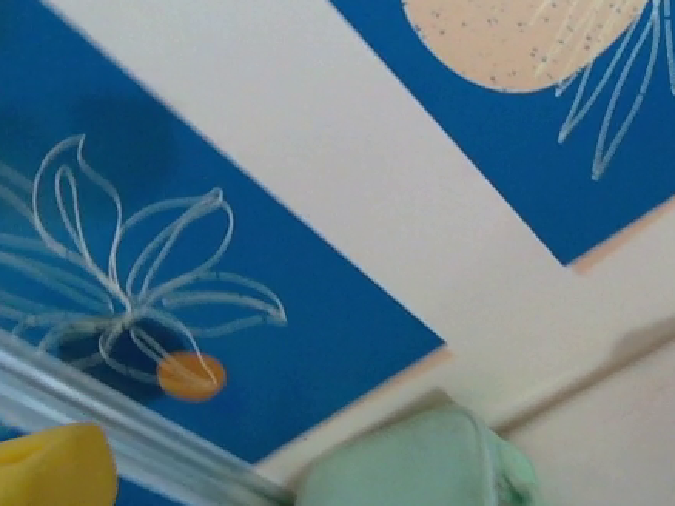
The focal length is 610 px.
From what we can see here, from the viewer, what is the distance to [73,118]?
40.1cm

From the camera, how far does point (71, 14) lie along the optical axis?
0.361m

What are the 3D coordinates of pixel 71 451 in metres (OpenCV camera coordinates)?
(-0.037, 0.027, 0.088)

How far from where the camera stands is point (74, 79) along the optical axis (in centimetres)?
38.5

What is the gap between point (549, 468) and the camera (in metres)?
0.537

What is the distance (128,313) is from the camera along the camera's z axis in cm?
50.5

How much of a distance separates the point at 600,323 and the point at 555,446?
0.121 meters

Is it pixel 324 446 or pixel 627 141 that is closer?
pixel 627 141

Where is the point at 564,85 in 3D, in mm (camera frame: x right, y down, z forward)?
(152, -112, 391)

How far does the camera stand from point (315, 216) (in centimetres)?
45.1

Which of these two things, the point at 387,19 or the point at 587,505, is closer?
the point at 387,19

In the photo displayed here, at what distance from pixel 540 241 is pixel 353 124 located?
0.179 m

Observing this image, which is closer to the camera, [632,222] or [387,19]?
[387,19]

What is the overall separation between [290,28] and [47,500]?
0.331m

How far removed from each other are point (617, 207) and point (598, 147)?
59mm

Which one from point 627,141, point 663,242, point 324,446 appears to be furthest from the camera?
point 324,446

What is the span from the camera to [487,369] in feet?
1.820

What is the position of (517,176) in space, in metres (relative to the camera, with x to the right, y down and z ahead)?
(0.132, -0.056, 0.433)

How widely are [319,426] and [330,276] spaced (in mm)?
186

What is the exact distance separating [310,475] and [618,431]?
300mm

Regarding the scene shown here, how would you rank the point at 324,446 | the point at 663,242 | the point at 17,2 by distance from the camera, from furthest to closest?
1. the point at 324,446
2. the point at 663,242
3. the point at 17,2

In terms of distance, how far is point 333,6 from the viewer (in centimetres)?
35.9

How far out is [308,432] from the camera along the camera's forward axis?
60.3cm
